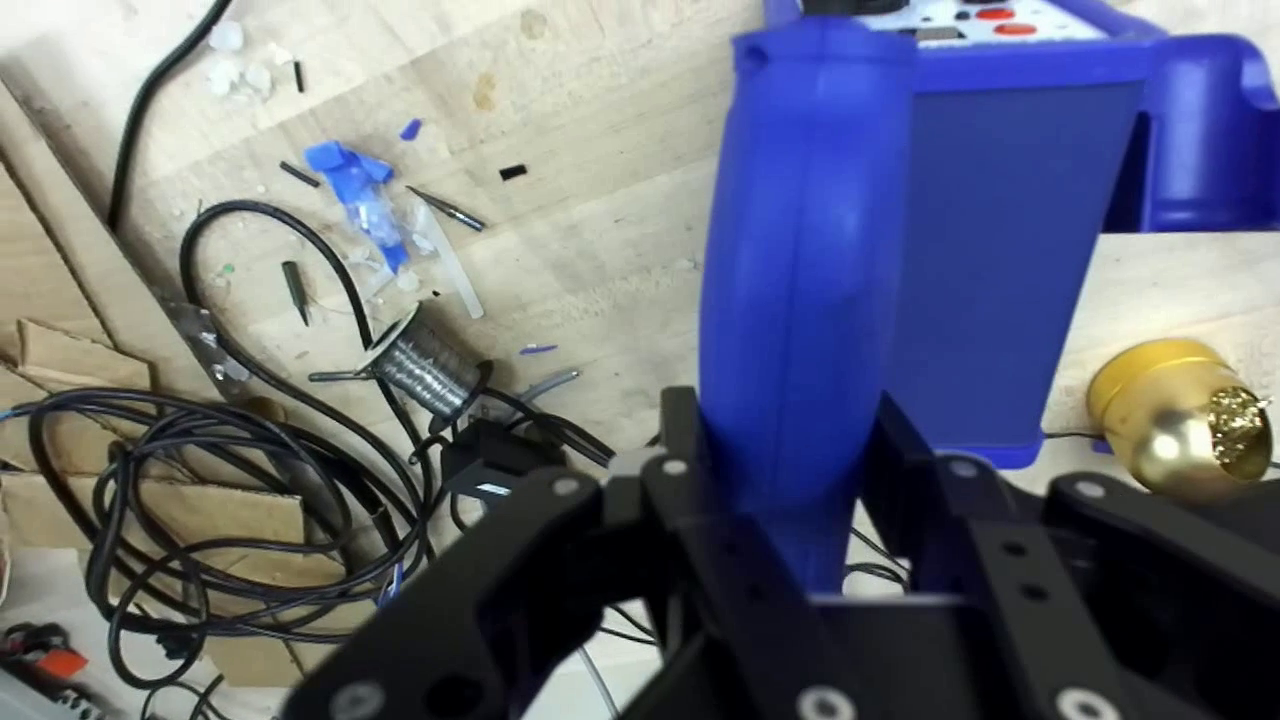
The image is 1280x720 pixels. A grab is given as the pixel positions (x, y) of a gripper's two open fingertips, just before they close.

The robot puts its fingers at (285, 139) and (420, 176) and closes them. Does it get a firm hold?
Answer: Yes

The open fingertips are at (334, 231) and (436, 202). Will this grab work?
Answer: Yes

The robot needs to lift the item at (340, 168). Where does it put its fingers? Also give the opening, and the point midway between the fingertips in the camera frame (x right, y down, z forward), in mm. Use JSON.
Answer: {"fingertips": [[340, 234], [428, 191]], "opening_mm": 60, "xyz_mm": [-138, -78, 386]}

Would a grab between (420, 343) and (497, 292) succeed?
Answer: No

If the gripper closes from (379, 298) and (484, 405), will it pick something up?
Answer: Yes

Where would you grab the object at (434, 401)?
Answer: [[384, 304], [482, 398]]

